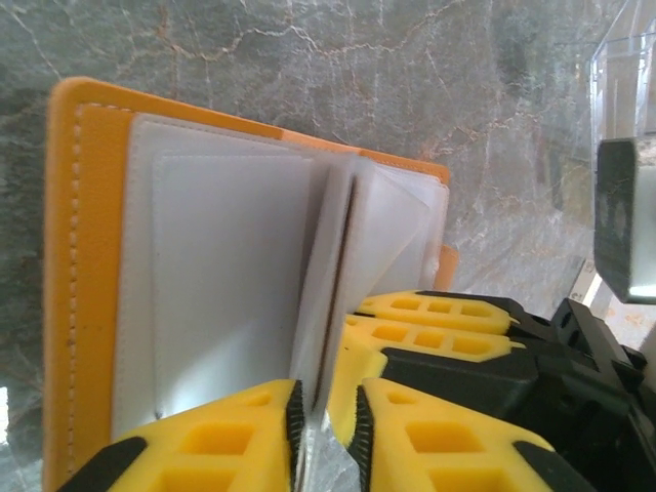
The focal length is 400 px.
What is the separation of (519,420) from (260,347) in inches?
3.00

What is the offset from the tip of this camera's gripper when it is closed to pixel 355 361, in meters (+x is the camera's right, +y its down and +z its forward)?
(0.008, -0.001, 0.025)

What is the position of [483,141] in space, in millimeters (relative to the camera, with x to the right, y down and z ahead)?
(85, -55, 212)

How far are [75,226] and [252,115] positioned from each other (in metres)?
0.056

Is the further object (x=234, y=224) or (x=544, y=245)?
(x=544, y=245)

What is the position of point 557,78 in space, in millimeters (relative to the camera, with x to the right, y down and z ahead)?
(151, -109, 258)

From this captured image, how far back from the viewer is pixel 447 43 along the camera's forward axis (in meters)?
0.170

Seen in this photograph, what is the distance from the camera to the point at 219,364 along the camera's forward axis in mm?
118

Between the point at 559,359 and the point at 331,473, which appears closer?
the point at 559,359

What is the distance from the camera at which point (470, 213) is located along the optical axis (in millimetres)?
221

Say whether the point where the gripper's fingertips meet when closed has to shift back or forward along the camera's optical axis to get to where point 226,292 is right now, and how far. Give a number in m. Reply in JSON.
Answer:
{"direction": "forward", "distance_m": 0.021}

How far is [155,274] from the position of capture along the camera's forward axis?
98 millimetres

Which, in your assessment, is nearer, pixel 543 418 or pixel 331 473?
pixel 543 418

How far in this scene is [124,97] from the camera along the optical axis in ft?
0.284

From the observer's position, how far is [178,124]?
0.312 ft

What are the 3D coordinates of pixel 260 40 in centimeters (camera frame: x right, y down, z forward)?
(-1.7, -5.7, 11.1)

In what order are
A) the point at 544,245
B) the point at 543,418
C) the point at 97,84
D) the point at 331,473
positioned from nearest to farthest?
the point at 97,84
the point at 543,418
the point at 331,473
the point at 544,245

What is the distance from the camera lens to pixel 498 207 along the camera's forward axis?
244 mm

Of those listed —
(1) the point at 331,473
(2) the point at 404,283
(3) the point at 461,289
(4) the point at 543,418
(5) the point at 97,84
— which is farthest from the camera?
(3) the point at 461,289

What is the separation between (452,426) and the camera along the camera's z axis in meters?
0.070

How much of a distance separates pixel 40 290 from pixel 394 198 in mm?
112

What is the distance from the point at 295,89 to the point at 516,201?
19.2 cm

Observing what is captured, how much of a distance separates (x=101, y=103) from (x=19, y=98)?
14 millimetres

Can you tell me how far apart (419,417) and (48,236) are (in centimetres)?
8.2

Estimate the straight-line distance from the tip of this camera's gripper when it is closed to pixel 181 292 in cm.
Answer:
4.6

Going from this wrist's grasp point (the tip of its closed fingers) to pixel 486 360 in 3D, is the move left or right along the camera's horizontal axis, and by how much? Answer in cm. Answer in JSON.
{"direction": "right", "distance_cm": 4.2}

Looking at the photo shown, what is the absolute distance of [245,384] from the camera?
0.128 metres
